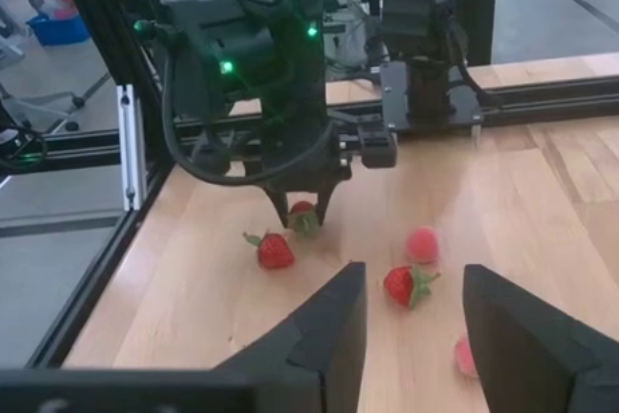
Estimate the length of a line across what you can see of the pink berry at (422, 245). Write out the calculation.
Physical size ≈ 3.3 cm
Opposite edges: (422, 227), (422, 263)
Apparent size = 263 - 227 = 36 px
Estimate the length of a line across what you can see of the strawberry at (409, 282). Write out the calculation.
Physical size ≈ 3.4 cm
Opposite edges: (399, 303), (417, 268)
Apparent size = √((417 - 399)² + (303 - 268)²) = 39 px
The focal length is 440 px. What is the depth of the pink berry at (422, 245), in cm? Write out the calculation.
Depth = focal length · physical size / apparent size = 440 · 3.3 / 36 = 40.3 cm
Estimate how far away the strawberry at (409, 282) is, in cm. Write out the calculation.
Depth = focal length · physical size / apparent size = 440 · 3.4 / 39 = 38.4 cm
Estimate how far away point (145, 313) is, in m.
0.394
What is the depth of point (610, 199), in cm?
44.5
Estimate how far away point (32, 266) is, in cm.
159.7
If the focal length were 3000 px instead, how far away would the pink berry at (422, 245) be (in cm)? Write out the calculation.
Depth = focal length · physical size / apparent size = 3000 · 3.3 / 36 = 275.0 cm
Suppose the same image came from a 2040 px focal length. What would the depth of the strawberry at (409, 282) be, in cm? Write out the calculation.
Depth = focal length · physical size / apparent size = 2040 · 3.4 / 39 = 177.8 cm
